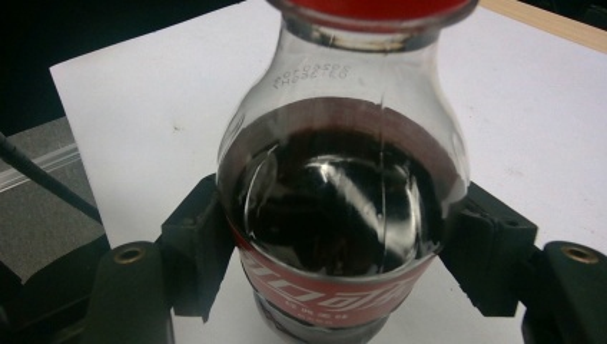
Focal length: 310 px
How far away does the cola bottle at (x=337, y=194) sit from the point where this was shot? In cm, please.

6.8 centimeters

Checking: how far is the cola bottle at (x=337, y=194) from the spot at (x=234, y=199)? In cm, please.

2.8 centimeters

Can you tell how far the spot at (x=269, y=52) is from the camera? In cm, please.

35.9 centimeters

Relative to the camera, is the spot at (x=234, y=199) nearer than the spot at (x=113, y=175)?

yes

camera to the spot at (x=209, y=121) distance pls
In cm, please.

29.3 centimeters

Give me the range from the camera to the spot at (x=360, y=184). In cm, please.

6.8 centimeters

how far away is the spot at (x=224, y=68) from the camera in this shot
In cm, please.

34.5 centimeters

